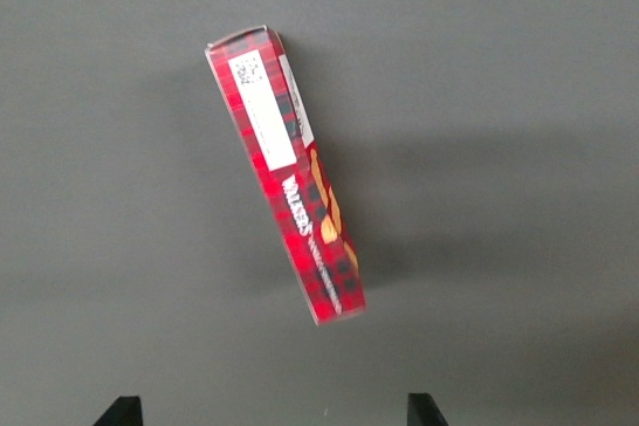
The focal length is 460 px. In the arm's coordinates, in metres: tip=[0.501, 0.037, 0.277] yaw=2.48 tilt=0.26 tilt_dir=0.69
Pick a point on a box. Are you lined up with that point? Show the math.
Box: pixel (248, 61)
Going straight down, the gripper lands at: (300, 228)
Error right in the image: about -0.031 m
Error up in the image: about 0.108 m
Image right, in the arm's axes = (cos(yaw), sin(yaw)) = (cos(2.48), sin(2.48)) = (-0.789, 0.614)
Image up, in the arm's axes = (-sin(yaw), cos(yaw)) = (-0.614, -0.789)
Move = error right * image right + error up * image up = -0.031 * (-0.789, 0.614) + 0.108 * (-0.614, -0.789) = (-0.042, -0.104) m
Goal = tip + move = (0.501, 0.037) + (-0.042, -0.104) = (0.459, -0.067) m
Distance to move = sqrt((-0.042)^2 + (-0.104)^2) = 0.112 m
Lined up (within 0.02 m)? 0.112 >= 0.02, so no
